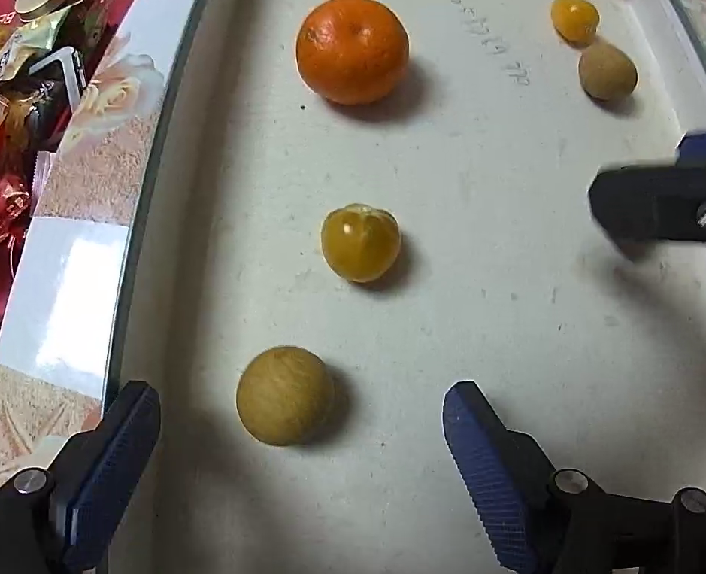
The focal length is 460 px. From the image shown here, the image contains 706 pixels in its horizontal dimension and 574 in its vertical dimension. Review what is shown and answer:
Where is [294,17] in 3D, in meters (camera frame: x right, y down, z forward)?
(-0.023, -0.114, 0.173)

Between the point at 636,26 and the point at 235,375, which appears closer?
the point at 235,375

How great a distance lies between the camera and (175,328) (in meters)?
0.137

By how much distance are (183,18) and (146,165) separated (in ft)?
0.363

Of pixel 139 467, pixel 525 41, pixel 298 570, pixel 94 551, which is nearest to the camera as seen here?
pixel 94 551

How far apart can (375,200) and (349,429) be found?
72 mm

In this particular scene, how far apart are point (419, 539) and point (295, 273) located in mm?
91

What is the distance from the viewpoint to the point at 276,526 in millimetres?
125

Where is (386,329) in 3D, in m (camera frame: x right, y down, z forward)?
(0.010, 0.013, 0.139)

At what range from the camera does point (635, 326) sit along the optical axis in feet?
0.460

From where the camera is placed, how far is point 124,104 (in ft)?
0.548

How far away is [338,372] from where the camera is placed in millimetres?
136

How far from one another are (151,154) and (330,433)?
0.318ft

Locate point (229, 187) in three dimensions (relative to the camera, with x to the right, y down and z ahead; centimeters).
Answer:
(-4.2, -3.4, 15.2)

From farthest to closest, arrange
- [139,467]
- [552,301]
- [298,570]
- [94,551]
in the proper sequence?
[552,301] > [298,570] > [139,467] > [94,551]

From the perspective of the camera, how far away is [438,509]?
0.126 m

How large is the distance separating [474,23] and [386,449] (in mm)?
170

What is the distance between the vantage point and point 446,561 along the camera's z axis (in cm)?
12.2

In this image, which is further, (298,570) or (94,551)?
(298,570)

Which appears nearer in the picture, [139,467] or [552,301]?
[139,467]

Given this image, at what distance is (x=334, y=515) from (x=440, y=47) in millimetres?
173

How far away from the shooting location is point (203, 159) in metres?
0.152

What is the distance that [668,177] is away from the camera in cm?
8.6
